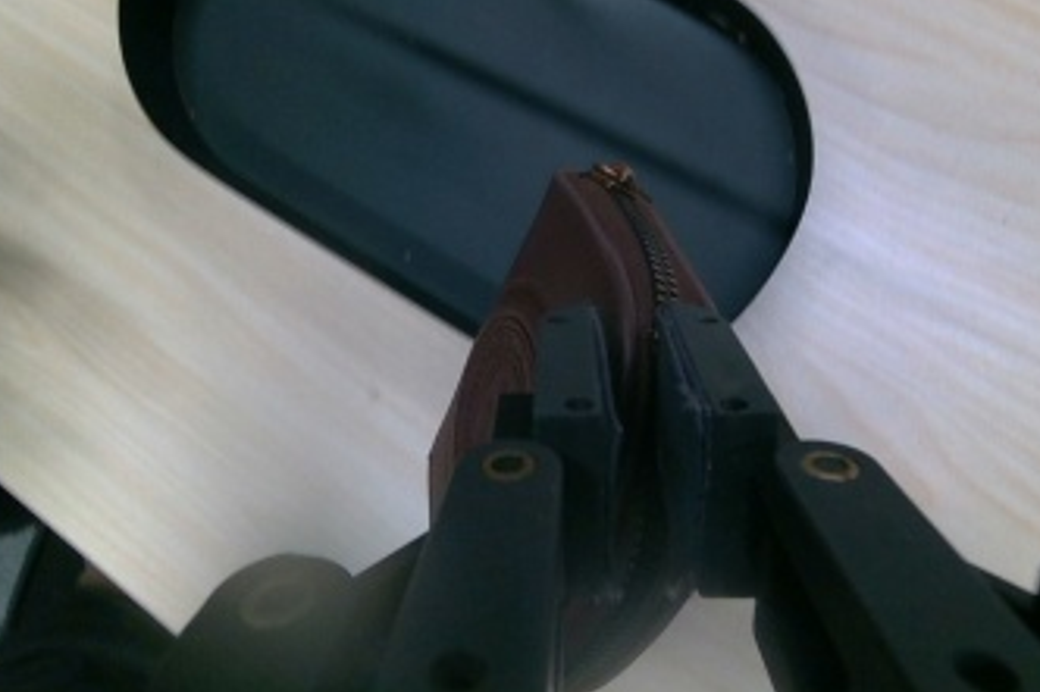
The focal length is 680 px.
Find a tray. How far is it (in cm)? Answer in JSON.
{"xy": [374, 117], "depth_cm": 29.0}
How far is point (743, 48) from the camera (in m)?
0.255
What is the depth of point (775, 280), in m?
0.257
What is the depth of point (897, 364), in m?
0.248
